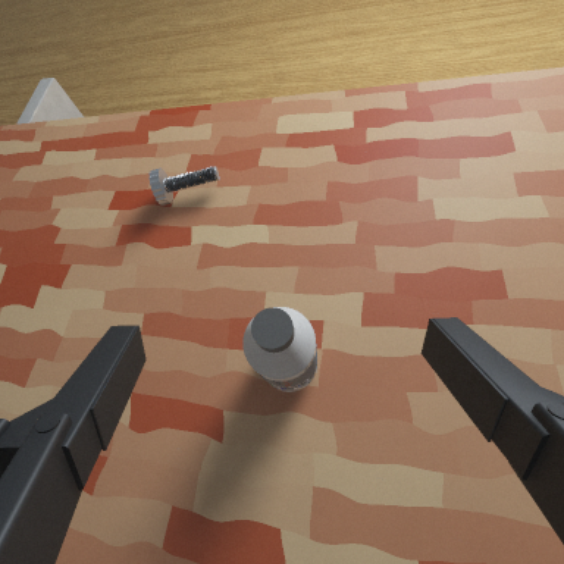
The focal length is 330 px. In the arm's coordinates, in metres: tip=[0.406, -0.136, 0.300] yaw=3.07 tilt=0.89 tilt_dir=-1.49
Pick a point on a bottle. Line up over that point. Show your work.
Bottle: pixel (276, 338)
Going straight down, the gripper lands at: (309, 400)
Offset right in the picture ≈ -0.015 m
Offset up in the picture ≈ 0.030 m
Picture right, in the arm's axes = (cos(yaw), sin(yaw)) = (cos(3.07), sin(3.07)) = (-0.997, 0.072)
Picture up, in the arm's axes = (-sin(yaw), cos(yaw)) = (-0.072, -0.997)
Move = offset right * picture right + offset up * picture up = -0.015 * (-0.997, 0.072) + 0.030 * (-0.072, -0.997) = (0.013, -0.031) m
Target = tip + move = (0.406, -0.136) + (0.013, -0.031) = (0.419, -0.167) m
Distance to move = sqrt(0.013^2 + (-0.031)^2) = 0.034 m
Already lined up (within 0.02 m)? 0.034 >= 0.02, so no
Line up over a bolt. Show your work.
Bolt: pixel (168, 185)
Going straight down, the gripper lands at: (309, 400)
Offset right in the picture ≈ -0.162 m
Offset up in the picture ≈ 0.275 m
Picture right, in the arm's axes = (cos(yaw), sin(yaw)) = (cos(3.07), sin(3.07)) = (-0.997, 0.072)
Picture up, in the arm's axes = (-sin(yaw), cos(yaw)) = (-0.072, -0.997)
Move = offset right * picture right + offset up * picture up = -0.162 * (-0.997, 0.072) + 0.275 * (-0.072, -0.997) = (0.142, -0.286) m
Target = tip + move = (0.406, -0.136) + (0.142, -0.286) = (0.548, -0.422) m
Distance to move = sqrt(0.142^2 + (-0.286)^2) = 0.319 m
Already lined up (within 0.02 m)? 0.319 >= 0.02, so no
